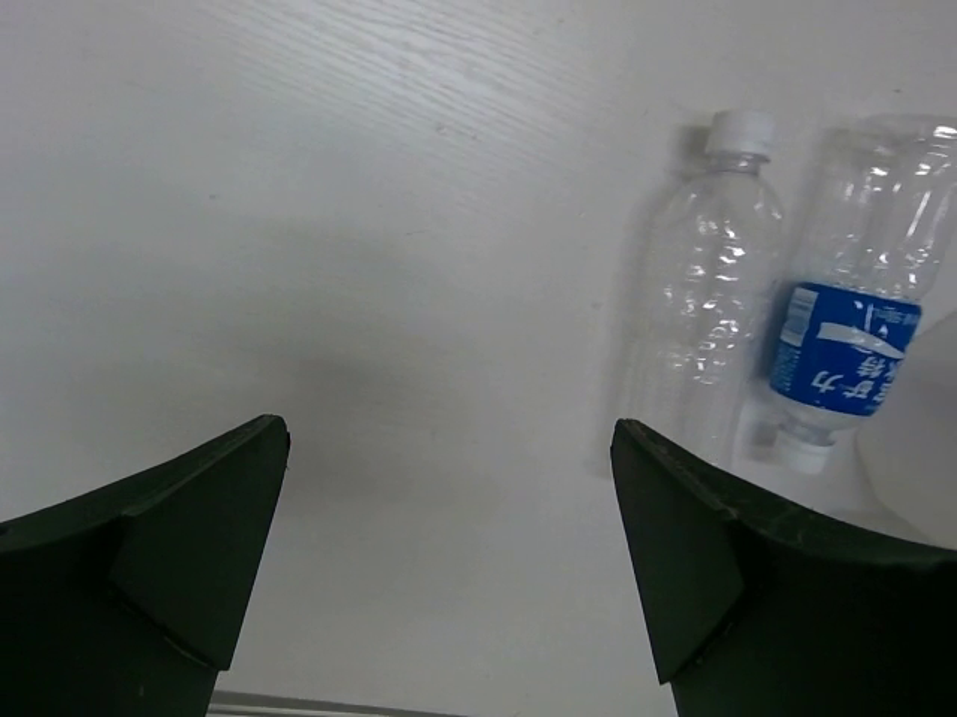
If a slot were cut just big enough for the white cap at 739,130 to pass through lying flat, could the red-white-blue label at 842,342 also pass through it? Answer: no
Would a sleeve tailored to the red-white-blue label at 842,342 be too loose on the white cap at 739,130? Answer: yes
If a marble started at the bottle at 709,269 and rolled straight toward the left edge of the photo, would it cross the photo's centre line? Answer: yes
